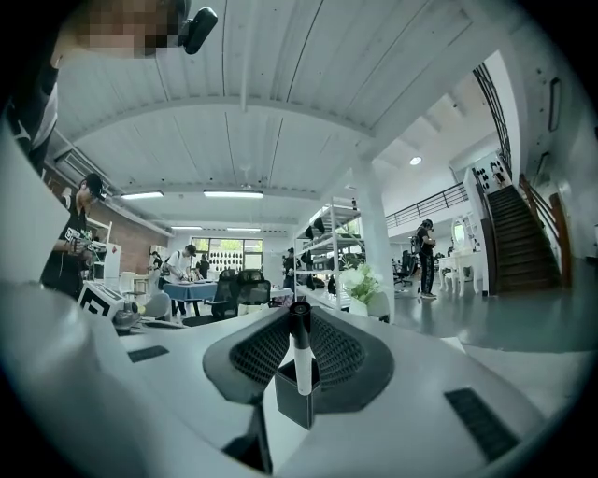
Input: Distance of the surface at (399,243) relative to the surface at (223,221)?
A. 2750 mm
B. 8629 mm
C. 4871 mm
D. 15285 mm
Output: B. 8629 mm
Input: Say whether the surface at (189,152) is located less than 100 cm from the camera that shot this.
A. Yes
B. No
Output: B. No
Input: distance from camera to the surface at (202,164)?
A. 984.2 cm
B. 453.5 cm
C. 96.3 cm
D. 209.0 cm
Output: D. 209.0 cm
